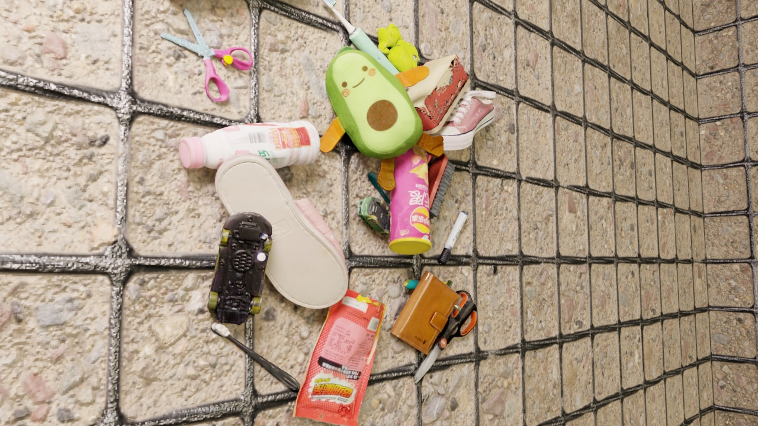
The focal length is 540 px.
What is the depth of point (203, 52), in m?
0.75
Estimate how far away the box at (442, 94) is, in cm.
102.4
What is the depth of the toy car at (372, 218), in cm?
94.2
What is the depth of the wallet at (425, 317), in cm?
100.9
